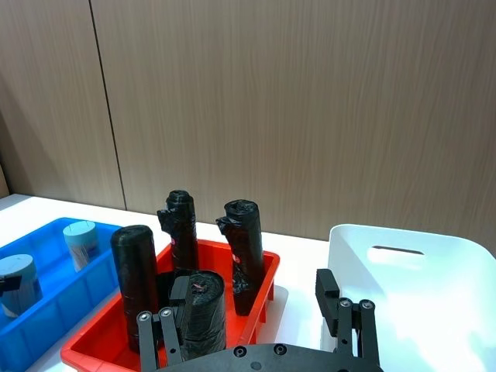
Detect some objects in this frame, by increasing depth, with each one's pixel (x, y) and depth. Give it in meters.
1. black plastic bag roll: [205, 334]; 0.242 m
2. black plastic bag roll: [132, 246]; 0.325 m
3. red plastic bin: [101, 345]; 0.343 m
4. black plastic bag roll: [241, 226]; 0.383 m
5. blue plastic bin: [68, 295]; 0.397 m
6. blue-lidded container: [15, 301]; 0.401 m
7. black plastic bag roll: [177, 219]; 0.431 m
8. white plastic bin: [434, 295]; 0.432 m
9. blue-lidded container: [80, 237]; 0.486 m

